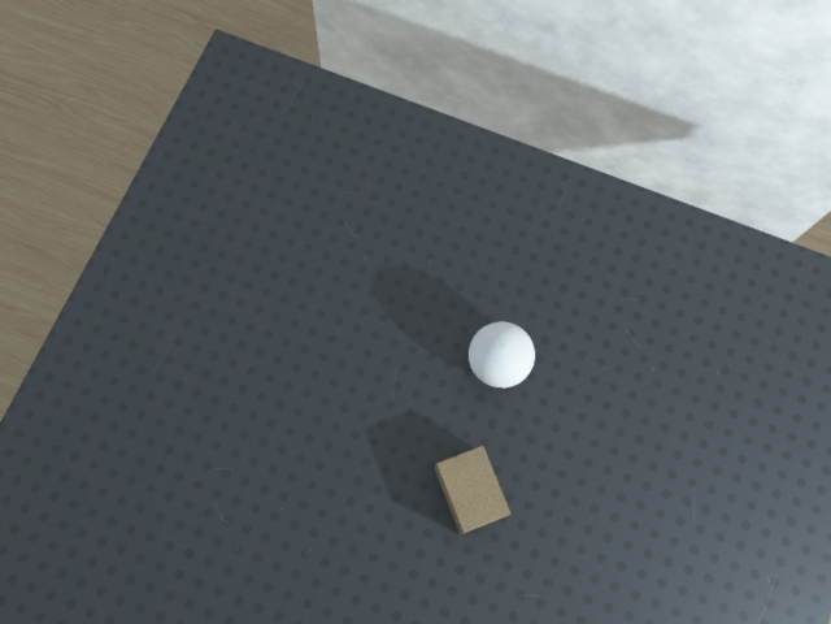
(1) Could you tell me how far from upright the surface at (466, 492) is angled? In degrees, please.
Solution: 90°
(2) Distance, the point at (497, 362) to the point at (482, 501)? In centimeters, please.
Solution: 13.6 cm
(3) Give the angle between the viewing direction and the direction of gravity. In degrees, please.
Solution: 17°
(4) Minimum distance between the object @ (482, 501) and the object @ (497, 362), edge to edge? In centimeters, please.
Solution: 6.2 cm
